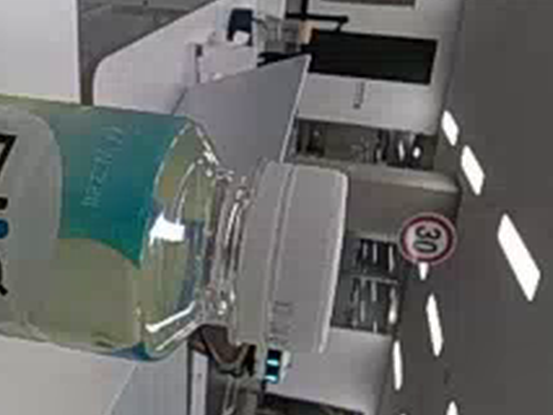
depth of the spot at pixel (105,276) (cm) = 10.7
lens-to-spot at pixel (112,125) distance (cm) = 11.8
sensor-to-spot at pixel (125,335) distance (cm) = 11.3
